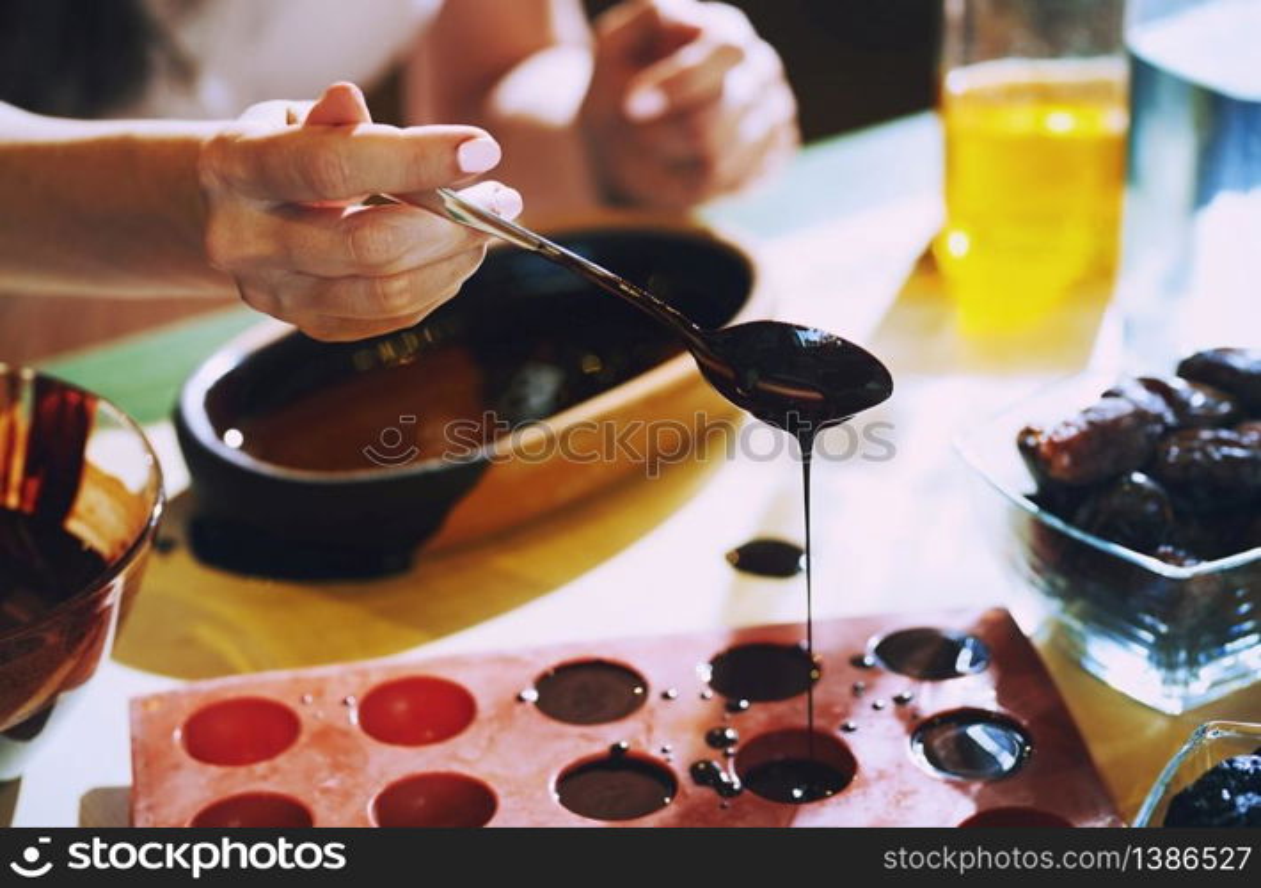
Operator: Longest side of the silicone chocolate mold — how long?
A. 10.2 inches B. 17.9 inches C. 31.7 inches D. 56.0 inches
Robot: A
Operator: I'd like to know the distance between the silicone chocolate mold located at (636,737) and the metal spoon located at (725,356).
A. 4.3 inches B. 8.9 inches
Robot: A
